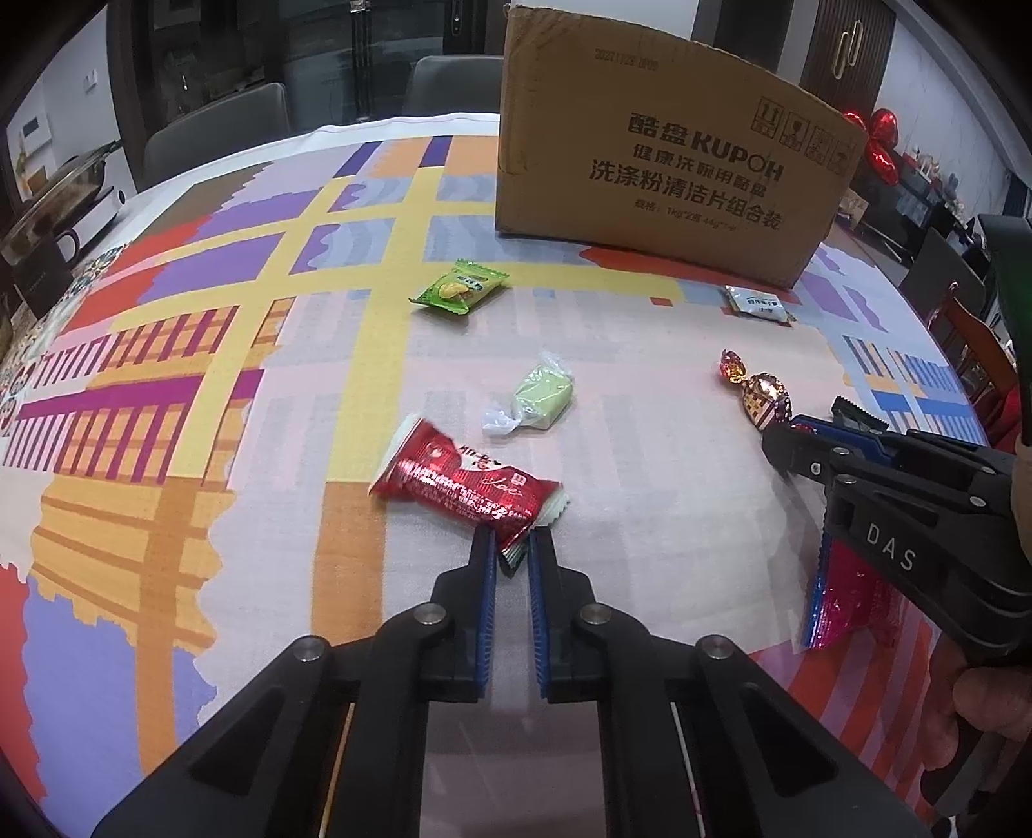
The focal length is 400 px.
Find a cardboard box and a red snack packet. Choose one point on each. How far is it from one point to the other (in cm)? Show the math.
Cardboard box: at (639, 138), depth ≈ 16.4 cm
Red snack packet: at (424, 467), depth ≈ 12.6 cm
Gap across the image ≈ 20.1 cm
Depth gap = 16.4 - 12.6 = 3.8 cm
Straight-line distance = √(gap across the image² + depth gap²) = √(20.1² + 3.8²) = 20.5 cm
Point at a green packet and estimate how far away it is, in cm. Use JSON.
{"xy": [467, 283], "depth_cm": 18.4}
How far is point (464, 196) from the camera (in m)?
0.27
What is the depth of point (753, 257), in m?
0.22
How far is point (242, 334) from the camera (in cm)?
17.7
